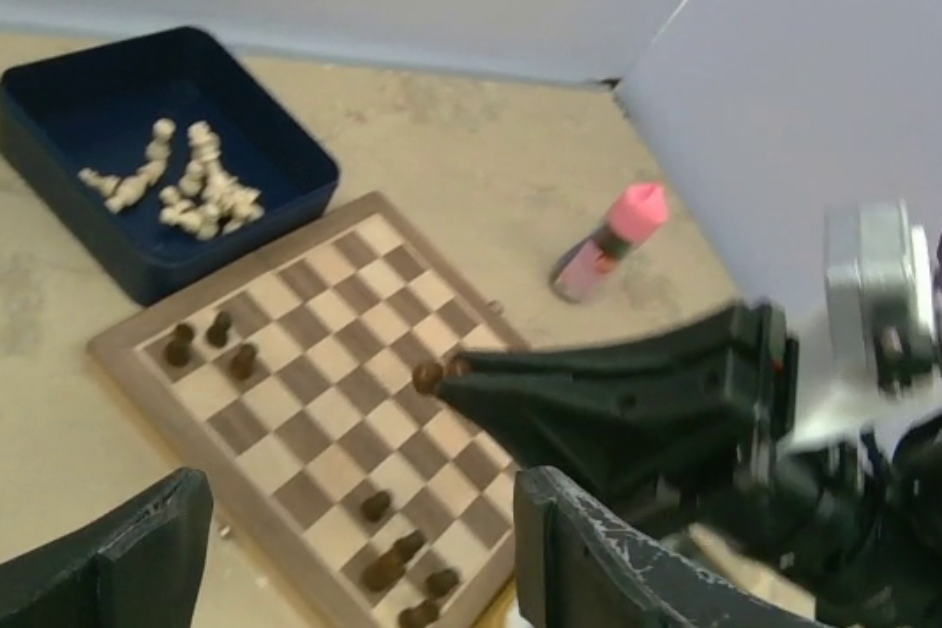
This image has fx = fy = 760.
- Measure the width of the dark blue box from the image.
(A) 10.9 in
(B) 7.7 in
- (B) 7.7 in
- How much distance separates the camera from the dark brown pawn at (x=424, y=613)?
(A) 34.3 in
(B) 17.3 in
- (B) 17.3 in
- What is the distance between the camera and the board at (x=351, y=304)?
(A) 12.8 in
(B) 22.3 in
(C) 7.3 in
- (B) 22.3 in
